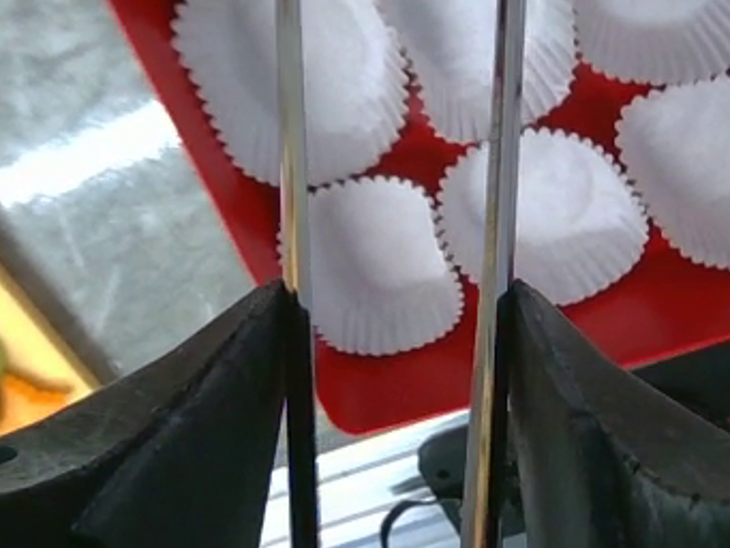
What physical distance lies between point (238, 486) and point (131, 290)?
25.7 centimetres

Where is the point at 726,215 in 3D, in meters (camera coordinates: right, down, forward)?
(0.138, -0.022, 0.312)

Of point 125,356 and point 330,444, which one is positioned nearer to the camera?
point 125,356

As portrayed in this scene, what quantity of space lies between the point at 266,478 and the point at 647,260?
0.23m

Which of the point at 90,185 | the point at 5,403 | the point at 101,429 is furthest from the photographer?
the point at 5,403

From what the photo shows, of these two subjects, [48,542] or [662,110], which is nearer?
[48,542]

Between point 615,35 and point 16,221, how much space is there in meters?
0.24

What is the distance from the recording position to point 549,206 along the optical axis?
1.068 ft

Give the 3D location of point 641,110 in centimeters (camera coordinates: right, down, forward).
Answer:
(9.7, -5.7, 28.7)

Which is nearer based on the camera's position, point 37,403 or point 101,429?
point 101,429

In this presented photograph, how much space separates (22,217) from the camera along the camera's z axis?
342 mm

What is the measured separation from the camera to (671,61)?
274 mm

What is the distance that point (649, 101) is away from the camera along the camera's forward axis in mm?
287

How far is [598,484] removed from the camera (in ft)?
0.24

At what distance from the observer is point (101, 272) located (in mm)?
356

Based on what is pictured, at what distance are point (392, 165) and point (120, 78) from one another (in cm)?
10.4

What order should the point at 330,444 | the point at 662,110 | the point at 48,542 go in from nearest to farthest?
the point at 48,542 → the point at 662,110 → the point at 330,444

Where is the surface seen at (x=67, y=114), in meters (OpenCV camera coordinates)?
(-0.110, -0.059, 0.316)

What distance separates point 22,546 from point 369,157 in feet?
0.81

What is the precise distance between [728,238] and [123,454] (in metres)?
0.28

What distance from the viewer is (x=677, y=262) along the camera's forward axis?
32.0 centimetres

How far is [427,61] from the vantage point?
0.28m

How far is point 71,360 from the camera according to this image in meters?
0.37
